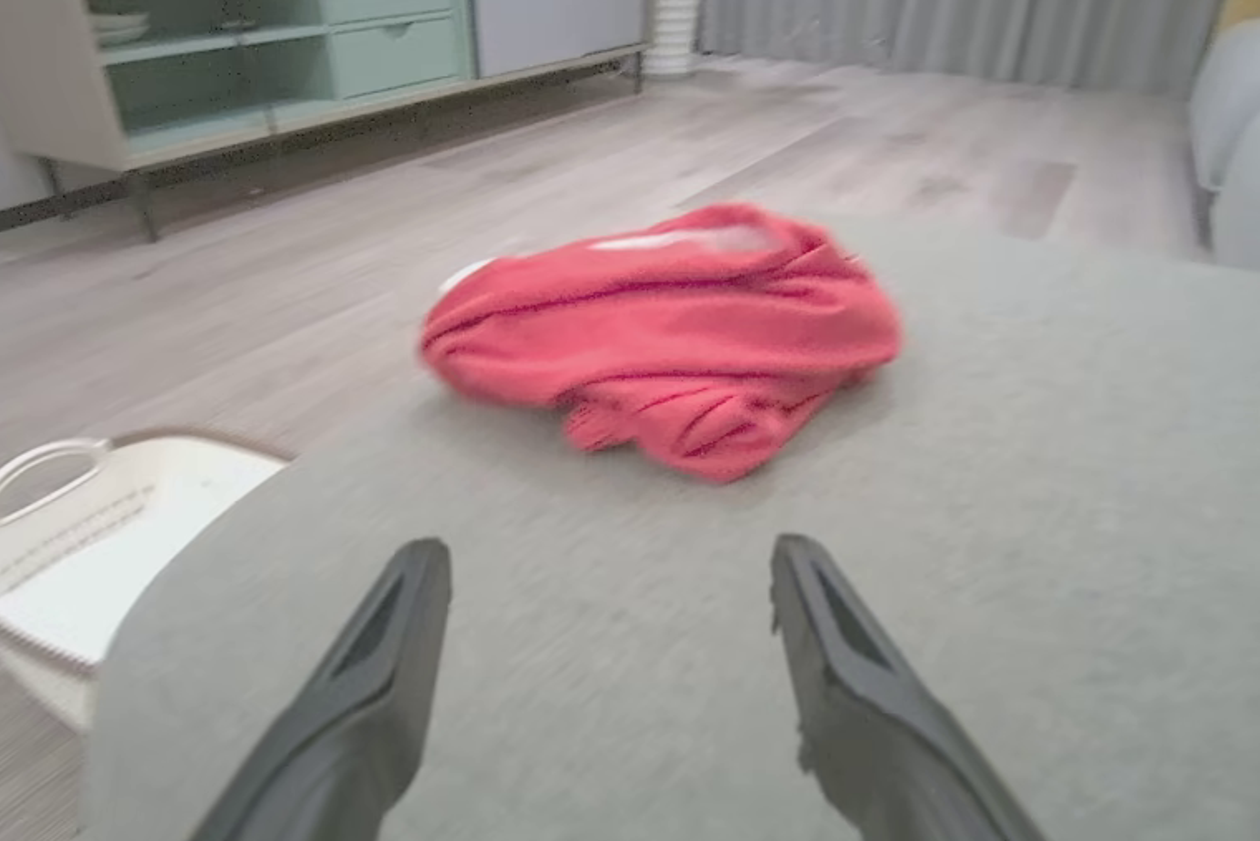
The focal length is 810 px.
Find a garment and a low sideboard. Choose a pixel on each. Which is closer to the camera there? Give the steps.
Garment: at (675, 329), depth ≈ 26.4 cm
Low sideboard: at (294, 38), depth ≈ 166.8 cm
Compare the depths: 26.4 < 166.8
Answer: garment
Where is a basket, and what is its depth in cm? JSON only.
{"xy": [77, 553], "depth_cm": 67.9}
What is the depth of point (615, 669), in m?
0.20
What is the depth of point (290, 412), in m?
1.05
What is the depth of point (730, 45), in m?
3.61
